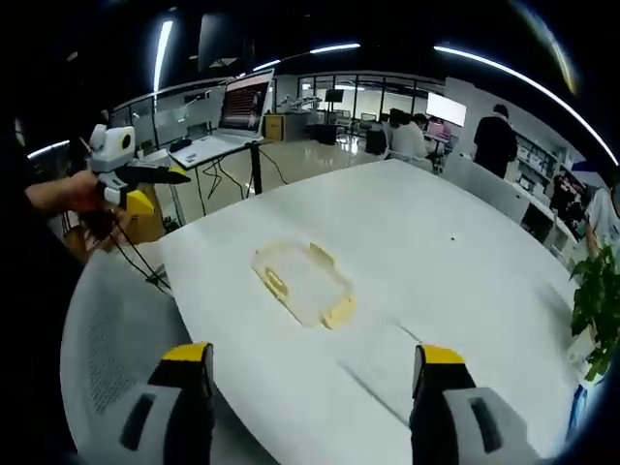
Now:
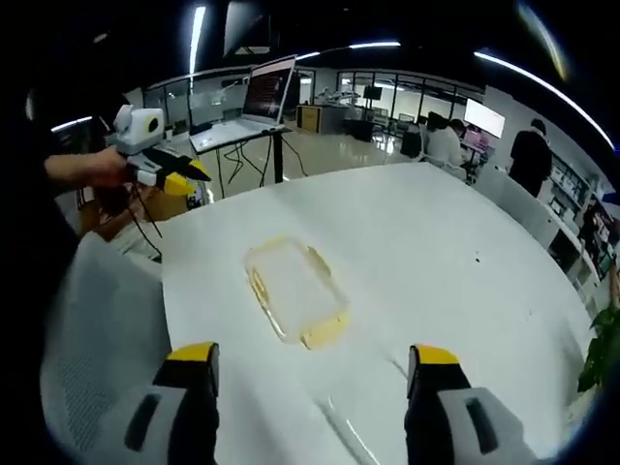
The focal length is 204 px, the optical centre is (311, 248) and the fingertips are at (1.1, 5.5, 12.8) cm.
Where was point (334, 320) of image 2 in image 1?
[346, 302]
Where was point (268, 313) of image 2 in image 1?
[286, 304]
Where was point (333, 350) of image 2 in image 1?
[350, 325]
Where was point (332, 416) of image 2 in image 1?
[357, 374]
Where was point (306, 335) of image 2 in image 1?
[327, 317]
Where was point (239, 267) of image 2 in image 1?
[249, 270]
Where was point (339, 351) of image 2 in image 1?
[355, 325]
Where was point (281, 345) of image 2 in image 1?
[302, 329]
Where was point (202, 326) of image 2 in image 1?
[226, 326]
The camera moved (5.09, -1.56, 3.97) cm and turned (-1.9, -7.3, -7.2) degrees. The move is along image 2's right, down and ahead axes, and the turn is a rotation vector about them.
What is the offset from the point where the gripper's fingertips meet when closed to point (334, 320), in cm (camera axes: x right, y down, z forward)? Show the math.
In image 1: (346, 302)
Lens distortion: small
Without the rotation = (346, 302) rotated by (1.9, 7.3, 7.2) degrees = (366, 302)
Parallax in x = 366 - 334 = 32 px
Pixels from centre = 366 - 311 = 55 px
Depth = (focal length · move right - pixels from centre · move ahead) / parallax = (204 · 5.09 - 55 · 3.97) / 32 = (1038.36 - 218.35) / 32 = 820.01 / 32 = 25.6 cm
Right of the camera ≈ 3.0 cm
Down from the camera ≈ 9.6 cm
From the fingertips = (right, down, depth) - fingertips = (3.0, 9.6, 25.6) - (1.1, 5.5, 12.8) = (1.9, 4.1, 12.8) cm
Between the fingers? no
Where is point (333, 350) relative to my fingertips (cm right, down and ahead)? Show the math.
In image 1: (350, 325)
Lens distortion: small
Without the rotation = (350, 325) rotated by (1.9, 7.3, 7.2) degrees = (367, 326)
Parallax in x = 367 - 333 = 34 px
Pixels from centre = 367 - 311 = 56 px
Depth = (focal length · move right - pixels from centre · move ahead) / parallax = (204 · 5.09 - 56 · 3.97) / 34 = (1038.36 - 222.32) / 34 = 816.04 / 34 = 24.0 cm
Right of the camera ≈ 2.9 cm
Down from the camera ≈ 13.1 cm
From the fingertips = (right, down, depth) - fingertips = (2.9, 13.1, 24.0) - (1.1, 5.5, 12.8) = (1.8, 7.6, 11.2) cm
Between the fingers? no
